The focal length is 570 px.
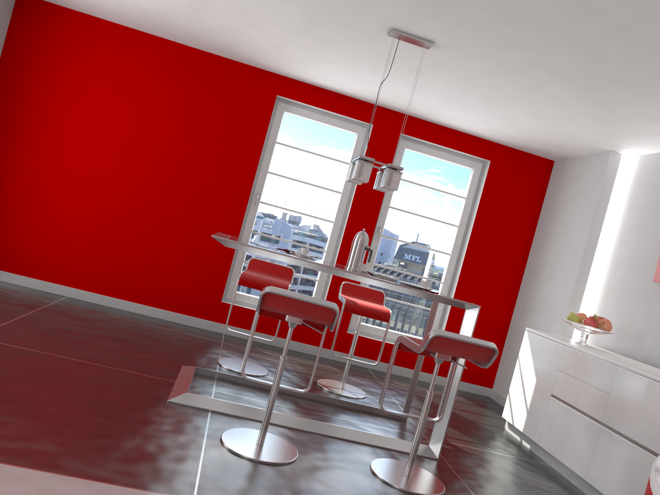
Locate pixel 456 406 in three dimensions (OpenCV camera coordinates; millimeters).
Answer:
(1154, 1448, 5208)

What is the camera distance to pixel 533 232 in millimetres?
6070

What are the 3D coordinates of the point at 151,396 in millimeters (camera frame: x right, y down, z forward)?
(-1039, 867, 3321)

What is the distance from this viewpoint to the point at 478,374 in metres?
6.05

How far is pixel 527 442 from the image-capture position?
4.47m

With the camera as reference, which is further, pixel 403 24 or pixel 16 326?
pixel 16 326

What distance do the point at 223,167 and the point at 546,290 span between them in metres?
3.36

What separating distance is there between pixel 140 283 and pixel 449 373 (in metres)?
3.22

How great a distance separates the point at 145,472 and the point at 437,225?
428 centimetres

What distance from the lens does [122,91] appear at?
17.7ft

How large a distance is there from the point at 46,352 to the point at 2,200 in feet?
7.74

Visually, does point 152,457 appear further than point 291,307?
No

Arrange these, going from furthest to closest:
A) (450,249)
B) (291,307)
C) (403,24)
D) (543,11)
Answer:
1. (450,249)
2. (403,24)
3. (543,11)
4. (291,307)

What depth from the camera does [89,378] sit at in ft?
11.0

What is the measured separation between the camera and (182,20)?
4.76 metres

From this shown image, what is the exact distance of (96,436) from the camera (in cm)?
262

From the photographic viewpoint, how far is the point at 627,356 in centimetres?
455

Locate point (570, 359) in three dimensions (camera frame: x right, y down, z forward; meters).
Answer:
(1.74, 0.81, 4.14)

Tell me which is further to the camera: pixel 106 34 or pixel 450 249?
pixel 450 249

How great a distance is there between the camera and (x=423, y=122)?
5.84 metres

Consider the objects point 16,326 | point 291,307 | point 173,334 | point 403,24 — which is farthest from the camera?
point 173,334

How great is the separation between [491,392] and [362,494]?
364 centimetres

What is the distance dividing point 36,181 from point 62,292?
1.06m
